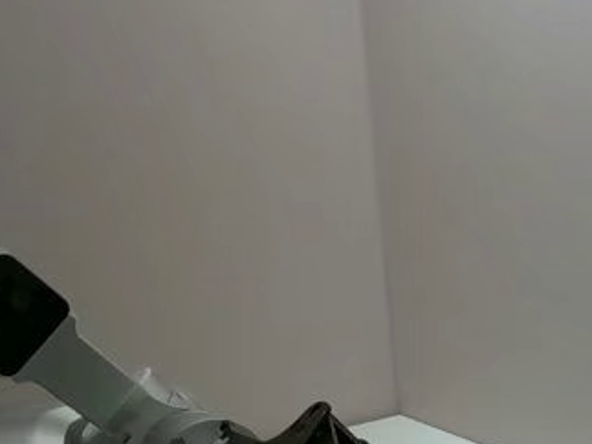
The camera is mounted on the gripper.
1. How far away from the viewer does the spot at (169, 235) sit? [inches] Answer in JSON.
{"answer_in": 33.8}
2. How far away from the viewer does the spot at (563, 178) sit? [inches] Answer in JSON.
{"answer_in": 27.1}
3. How far away from the viewer does the spot at (160, 180) sit? [inches] Answer in JSON.
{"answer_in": 33.5}
